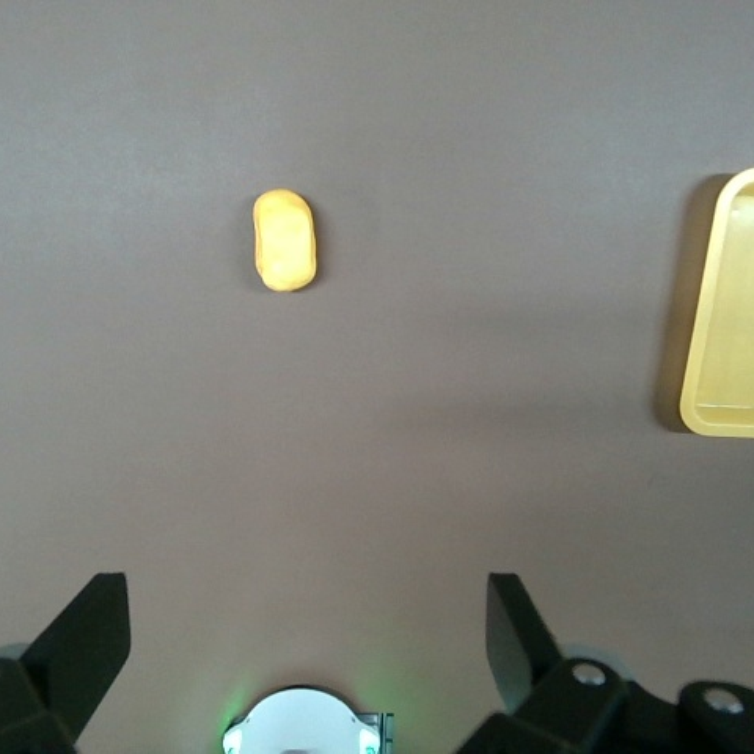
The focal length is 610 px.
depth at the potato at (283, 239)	54 cm
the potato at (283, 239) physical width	6 cm
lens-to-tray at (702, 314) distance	60 cm
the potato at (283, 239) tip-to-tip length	9 cm
